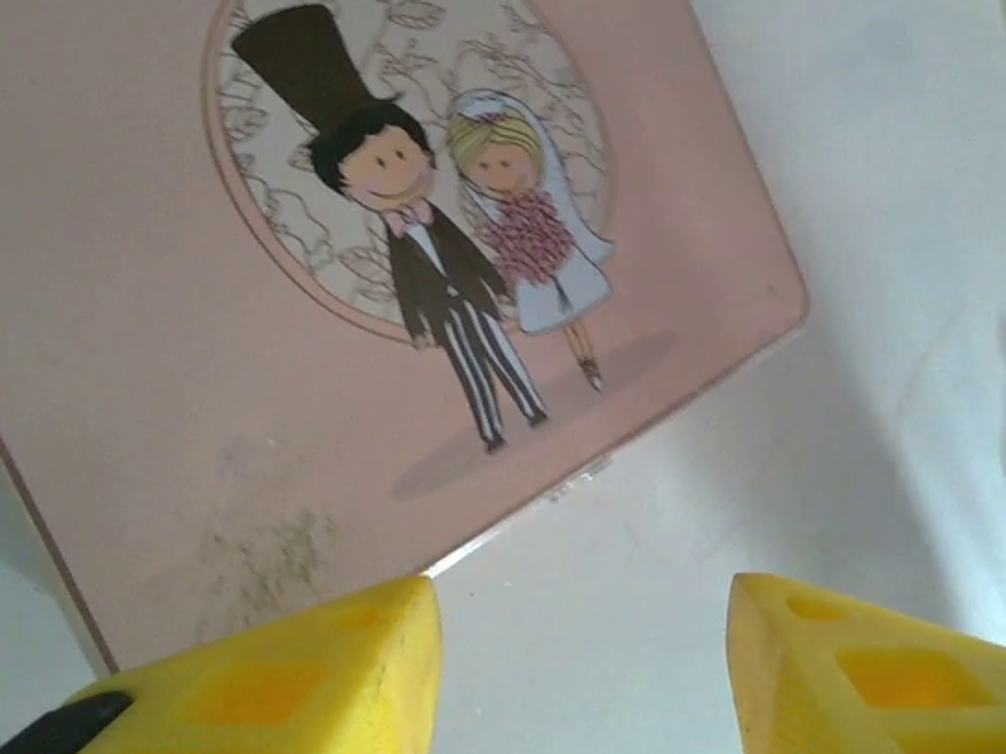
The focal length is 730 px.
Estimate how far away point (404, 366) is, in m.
0.180
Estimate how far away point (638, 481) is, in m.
0.325
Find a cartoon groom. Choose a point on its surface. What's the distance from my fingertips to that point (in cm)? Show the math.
Where the fingertips would meet: at (582, 611), depth ≈ 9.4 cm
Cartoon groom: at (370, 148), depth ≈ 18.3 cm
Ahead = object depth − fingertip depth = 18.3 − 9.4 = 8.9 cm
Right of the fingertips ≈ -5.2 cm
Down from the fingertips ≈ -8.3 cm
Total distance = √(ahead² + right² + down²) = √(8.9² + (-5.2)² + (-8.3)²) = 13.2 cm
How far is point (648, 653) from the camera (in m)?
0.313
